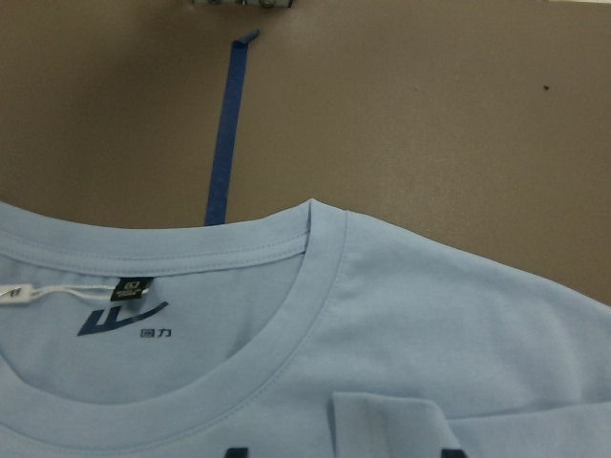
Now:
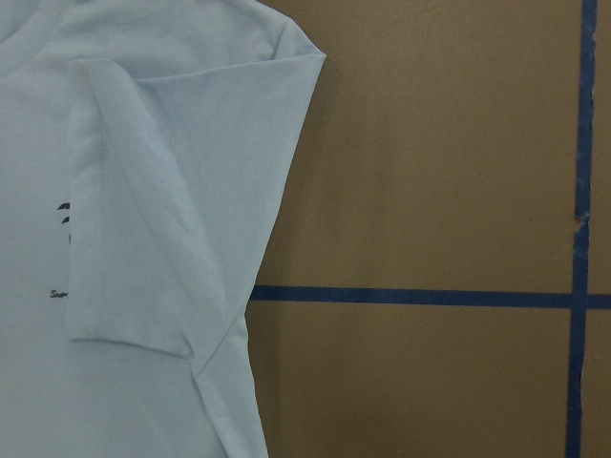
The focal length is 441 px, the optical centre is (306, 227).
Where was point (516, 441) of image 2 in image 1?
out of view
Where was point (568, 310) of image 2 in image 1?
out of view
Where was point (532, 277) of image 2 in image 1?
out of view
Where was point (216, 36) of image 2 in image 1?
[547, 350]
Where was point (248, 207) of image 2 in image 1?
out of view
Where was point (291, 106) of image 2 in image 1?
out of view
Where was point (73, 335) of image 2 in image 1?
out of view
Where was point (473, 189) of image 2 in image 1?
out of view
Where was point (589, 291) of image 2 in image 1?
out of view
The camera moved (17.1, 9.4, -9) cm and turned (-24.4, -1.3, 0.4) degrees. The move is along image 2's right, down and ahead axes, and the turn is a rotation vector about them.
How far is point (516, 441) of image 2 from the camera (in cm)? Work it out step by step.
In image 1: out of view, so can't triangulate
Depth ~ 28.7 cm
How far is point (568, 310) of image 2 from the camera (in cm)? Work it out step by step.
In image 1: out of view, so can't triangulate
Depth ~ 28.7 cm
